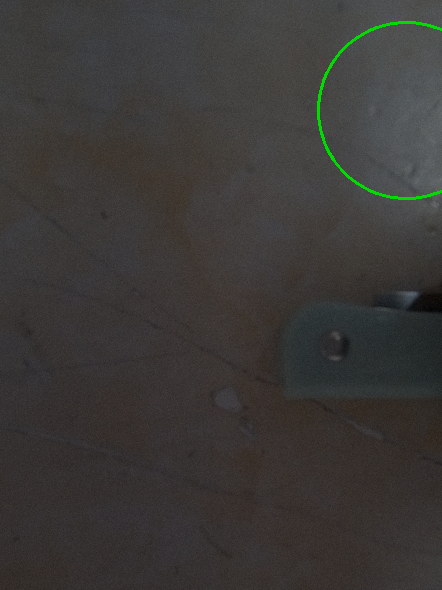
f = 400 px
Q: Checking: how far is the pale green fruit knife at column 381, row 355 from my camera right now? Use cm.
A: 8.5
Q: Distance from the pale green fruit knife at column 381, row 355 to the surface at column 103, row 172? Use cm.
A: 7.2
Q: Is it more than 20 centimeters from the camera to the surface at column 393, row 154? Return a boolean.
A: false
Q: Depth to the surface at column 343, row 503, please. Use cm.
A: 9.1
